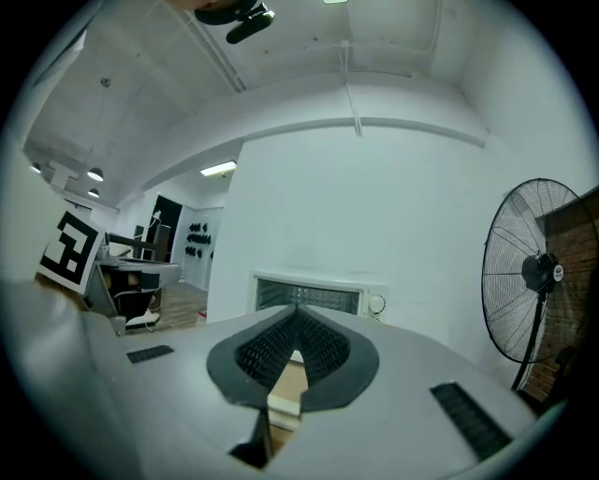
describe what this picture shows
A fisheye view of a white-walled room with a dark ribbed gripper over a pale grey surface, a big black fan on the right, and a cluttered desk area with a black-and-white marker on the left.
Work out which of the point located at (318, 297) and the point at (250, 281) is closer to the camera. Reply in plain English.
The point at (250, 281) is the nearer one.
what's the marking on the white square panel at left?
black-and-white blocky fiducial-style pattern
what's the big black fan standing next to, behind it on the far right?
a brick wall section
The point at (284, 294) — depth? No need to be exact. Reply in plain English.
0.62 meters or so.
